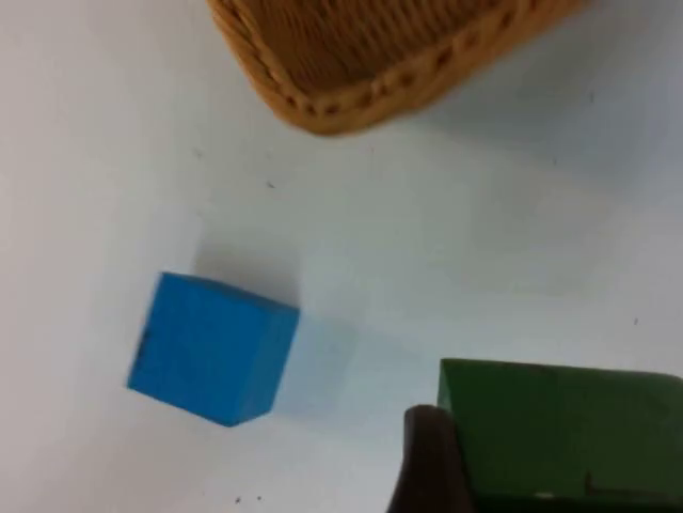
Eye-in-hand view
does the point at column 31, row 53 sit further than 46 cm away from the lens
Nope.
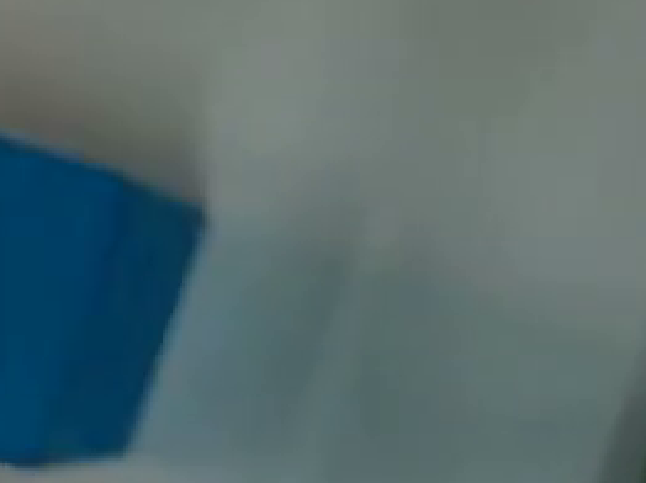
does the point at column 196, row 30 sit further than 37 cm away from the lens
Nope.
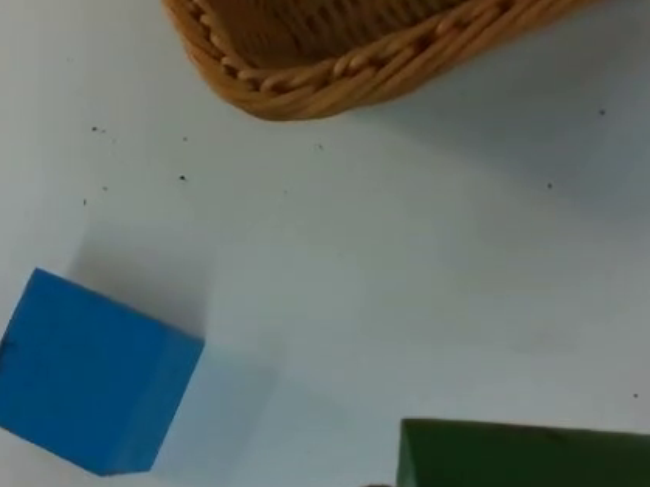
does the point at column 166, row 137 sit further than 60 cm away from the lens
Nope.
